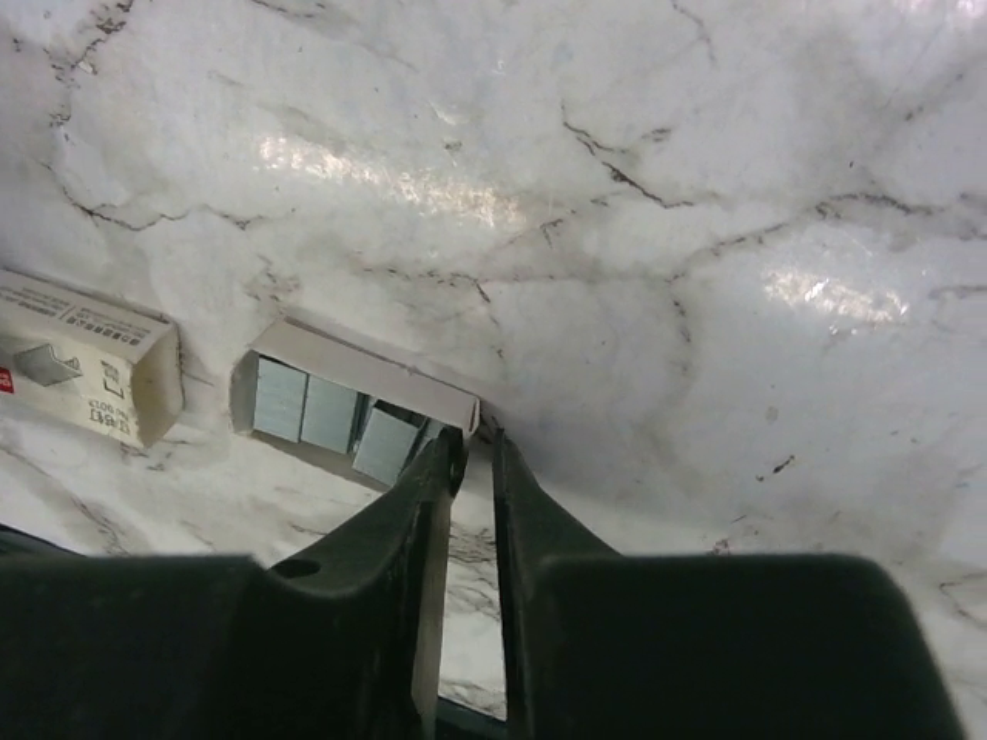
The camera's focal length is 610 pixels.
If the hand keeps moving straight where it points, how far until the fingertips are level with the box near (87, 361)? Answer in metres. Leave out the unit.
0.022

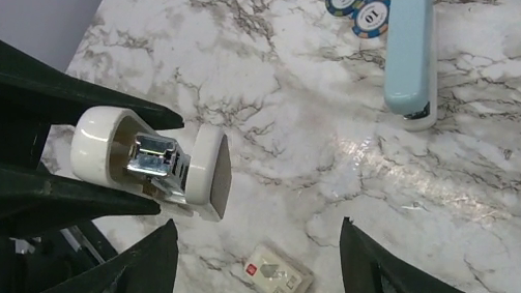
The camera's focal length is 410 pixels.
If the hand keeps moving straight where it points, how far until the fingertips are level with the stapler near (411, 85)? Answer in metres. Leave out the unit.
0.143

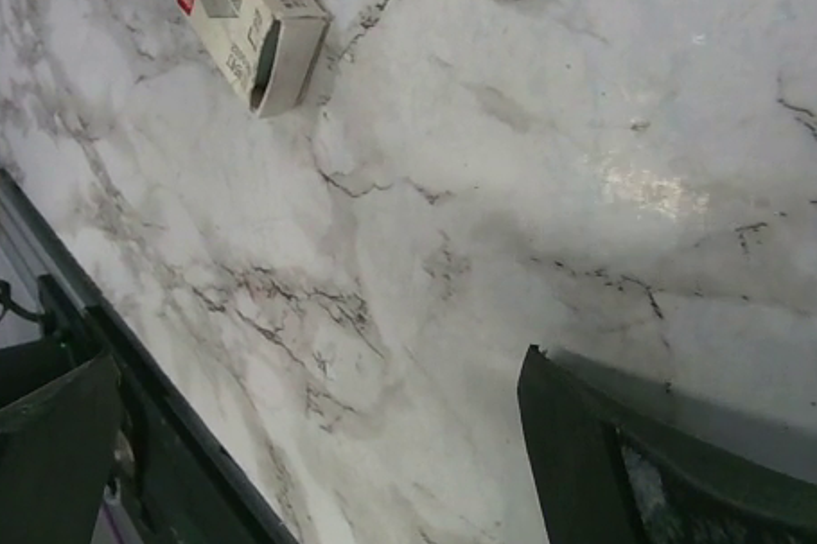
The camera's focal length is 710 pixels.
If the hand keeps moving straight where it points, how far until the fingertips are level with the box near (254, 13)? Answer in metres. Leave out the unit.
0.093

